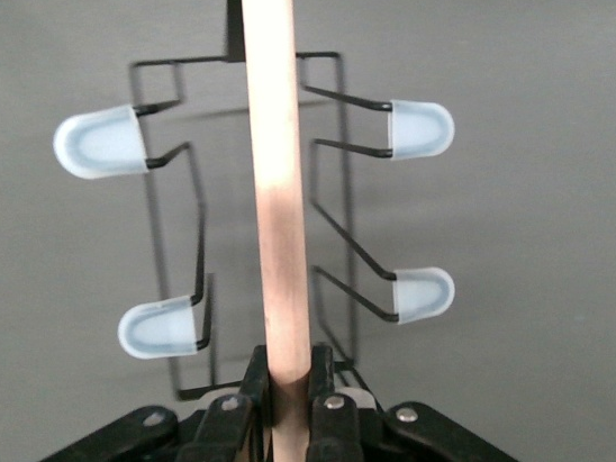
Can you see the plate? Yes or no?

No.

